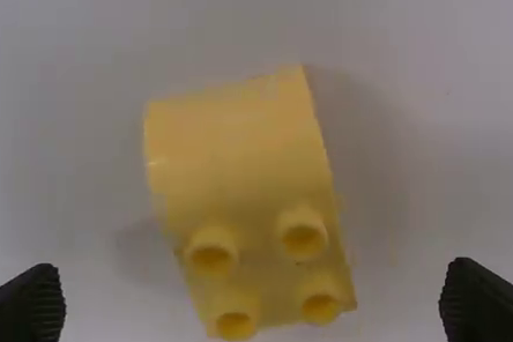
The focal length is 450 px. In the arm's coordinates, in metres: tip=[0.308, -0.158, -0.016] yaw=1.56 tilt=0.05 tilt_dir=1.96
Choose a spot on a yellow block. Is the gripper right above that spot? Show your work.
Yellow block: at (247, 177)
Spot straight below the gripper: (253, 287)
Error right in the image ≈ -0.001 m
Error up in the image ≈ 0.030 m
Image right, in the arm's axes = (cos(yaw), sin(yaw)) = (cos(1.56), sin(1.56)) = (0.011, 1.000)
Image up, in the arm's axes = (-sin(yaw), cos(yaw)) = (-1.000, 0.011)
Move = error right × image right + error up × image up = -0.001 × (0.011, 1.000) + 0.030 × (-1.000, 0.011) = (-0.030, -0.001) m
Goal = tip + move = (0.308, -0.158) + (-0.030, -0.001) = (0.278, -0.159) m
Distance to move = √((-0.030)² + (-0.001)²) = 0.030 m
Lined up (within 0.02 m)? 0.030 ≥ 0.02, so no
